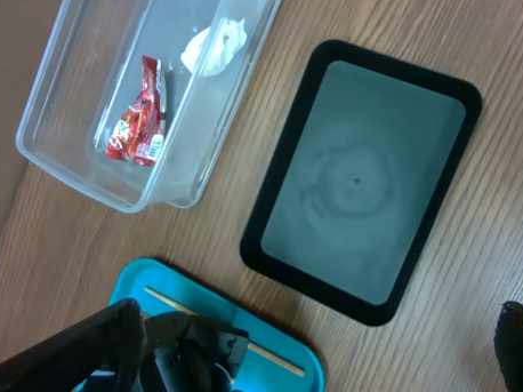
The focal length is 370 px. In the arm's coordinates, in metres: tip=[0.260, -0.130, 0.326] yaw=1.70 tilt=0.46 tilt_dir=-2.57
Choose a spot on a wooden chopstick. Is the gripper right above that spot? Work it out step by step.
Wooden chopstick: pixel (273, 357)
Spot straight below the gripper: (380, 211)
Offset right in the picture ~ -0.128 m
Offset up in the picture ~ -0.182 m
Picture right, in the arm's axes = (cos(yaw), sin(yaw)) = (cos(1.70), sin(1.70)) = (-0.129, 0.992)
Picture up, in the arm's axes = (-sin(yaw), cos(yaw)) = (-0.992, -0.129)
Move = offset right * picture right + offset up * picture up = -0.128 * (-0.129, 0.992) + (-0.182) * (-0.992, -0.129) = (0.197, -0.103) m
New position = tip + move = (0.260, -0.130) + (0.197, -0.103) = (0.457, -0.233) m
Distance to move = sqrt(0.197**2 + (-0.103)**2) = 0.222 m
Lined up (within 0.02 m)? 0.222 >= 0.02, so no
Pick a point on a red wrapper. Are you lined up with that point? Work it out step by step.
Red wrapper: pixel (136, 138)
Spot straight below the gripper: (380, 211)
Offset right in the picture ~ -0.297 m
Offset up in the picture ~ 0.085 m
Picture right, in the arm's axes = (cos(yaw), sin(yaw)) = (cos(1.70), sin(1.70)) = (-0.129, 0.992)
Picture up, in the arm's axes = (-sin(yaw), cos(yaw)) = (-0.992, -0.129)
Move = offset right * picture right + offset up * picture up = -0.297 * (-0.129, 0.992) + 0.085 * (-0.992, -0.129) = (-0.046, -0.306) m
New position = tip + move = (0.260, -0.130) + (-0.046, -0.306) = (0.214, -0.436) m
Distance to move = sqrt((-0.046)**2 + (-0.306)**2) = 0.309 m
Lined up (within 0.02 m)? 0.309 >= 0.02, so no
